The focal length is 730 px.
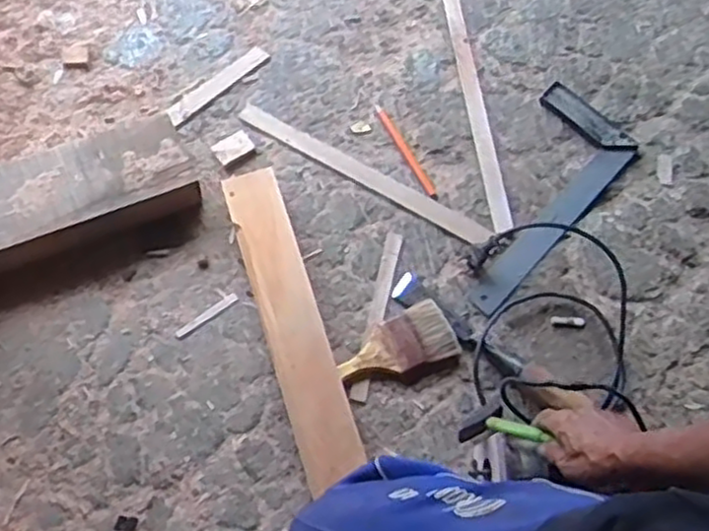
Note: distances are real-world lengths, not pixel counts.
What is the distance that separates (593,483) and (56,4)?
99.0 centimetres

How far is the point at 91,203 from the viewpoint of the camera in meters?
0.926

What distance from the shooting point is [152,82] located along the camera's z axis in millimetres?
1060

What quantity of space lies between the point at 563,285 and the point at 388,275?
0.233 metres

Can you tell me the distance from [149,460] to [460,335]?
40.9 centimetres

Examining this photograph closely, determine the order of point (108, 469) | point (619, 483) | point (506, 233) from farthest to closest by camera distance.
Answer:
point (506, 233) → point (108, 469) → point (619, 483)

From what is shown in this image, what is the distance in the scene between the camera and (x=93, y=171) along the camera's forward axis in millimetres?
942

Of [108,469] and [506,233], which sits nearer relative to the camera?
[108,469]

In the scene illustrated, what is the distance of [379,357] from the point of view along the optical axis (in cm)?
91.2

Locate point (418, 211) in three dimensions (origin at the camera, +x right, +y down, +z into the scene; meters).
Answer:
(0.088, -0.074, 1.001)

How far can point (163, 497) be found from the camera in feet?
2.811

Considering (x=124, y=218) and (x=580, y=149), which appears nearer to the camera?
(x=124, y=218)

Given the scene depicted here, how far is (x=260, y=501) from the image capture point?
2.817 ft

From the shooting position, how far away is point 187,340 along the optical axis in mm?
926

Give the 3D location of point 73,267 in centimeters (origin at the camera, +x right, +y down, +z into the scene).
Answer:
(-35.8, 0.2, 93.4)

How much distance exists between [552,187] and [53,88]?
2.374 feet

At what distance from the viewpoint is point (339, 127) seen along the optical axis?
105.2 cm

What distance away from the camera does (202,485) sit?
0.862m

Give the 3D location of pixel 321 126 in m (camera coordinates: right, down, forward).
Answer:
(-0.047, -0.200, 1.052)

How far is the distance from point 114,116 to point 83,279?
0.251m

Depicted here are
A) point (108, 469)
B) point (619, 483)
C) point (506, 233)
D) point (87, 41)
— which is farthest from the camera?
point (87, 41)

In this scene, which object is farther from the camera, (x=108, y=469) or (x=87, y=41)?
(x=87, y=41)

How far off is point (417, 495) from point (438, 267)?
362mm
